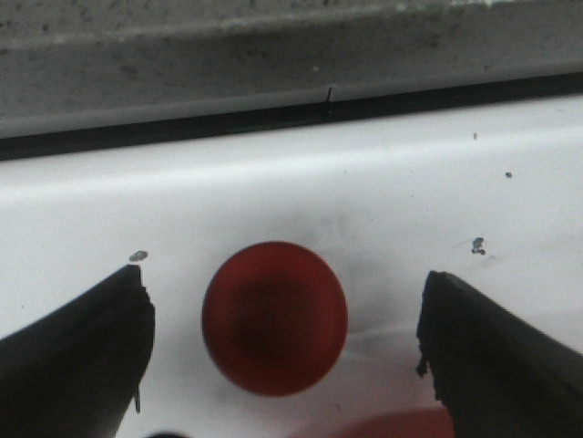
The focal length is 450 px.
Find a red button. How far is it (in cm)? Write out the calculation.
Pixel: (276, 314)
Edges: (275, 242), (275, 395)
Apparent size = 395 − 242 = 153 px
True size ≈ 3.8 cm
Depth = focal length × true size / apparent size = 450 × 3.8 / 153 = 11.2 cm
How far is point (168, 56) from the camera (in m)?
0.121
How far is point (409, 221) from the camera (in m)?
0.199
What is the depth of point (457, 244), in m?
0.197
